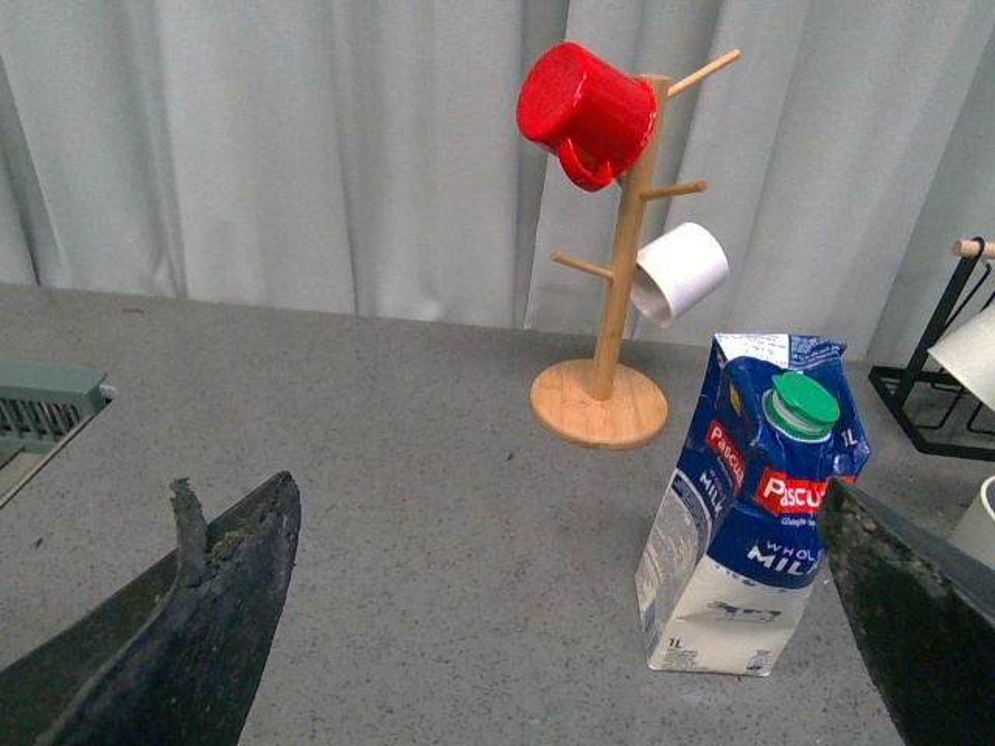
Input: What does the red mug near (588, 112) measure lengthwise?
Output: about 93 millimetres
